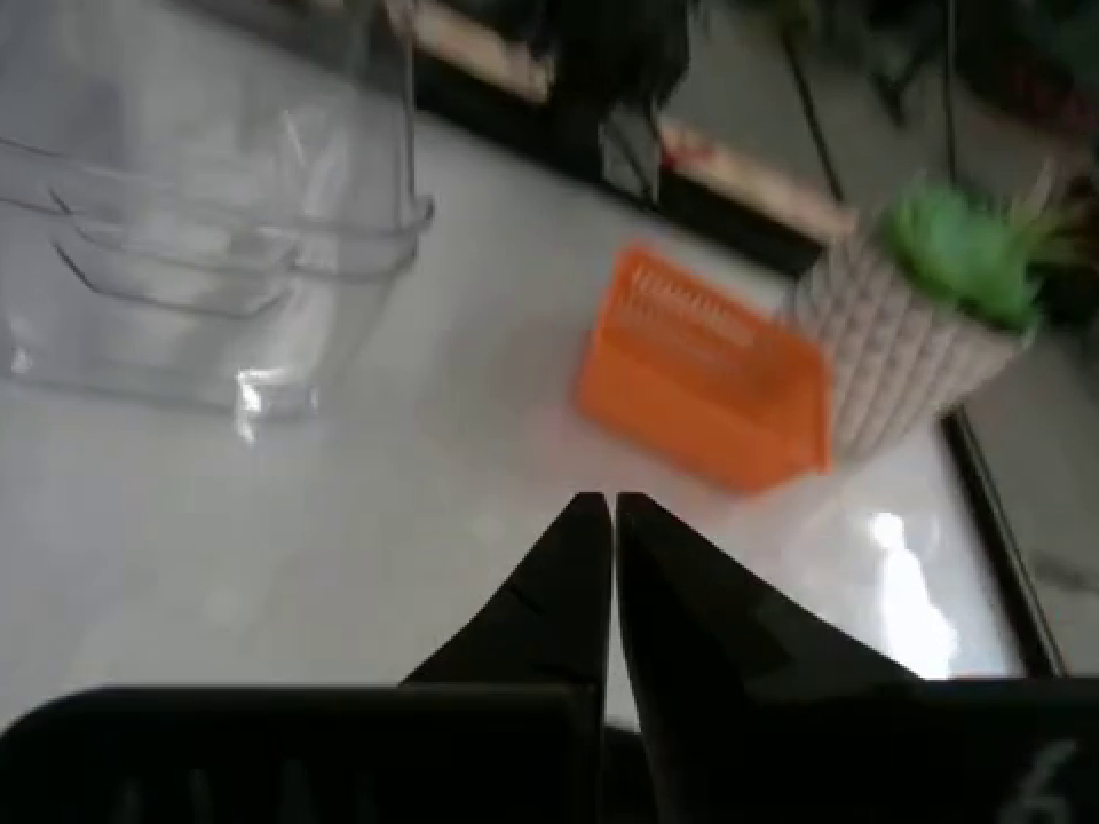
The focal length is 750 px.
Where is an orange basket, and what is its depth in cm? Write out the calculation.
Location: (701, 367)
Opposite edges: (597, 322), (827, 445)
Apparent size = sqrt((827 - 597)**2 + (445 - 322)**2) = 261 px
Actual size ~ 16.0 cm
Depth = focal length * actual size / apparent size = 750 * 16.0 / 261 = 46.0 cm
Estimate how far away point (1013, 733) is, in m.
0.036
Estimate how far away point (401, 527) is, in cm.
34.6
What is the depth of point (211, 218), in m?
0.250
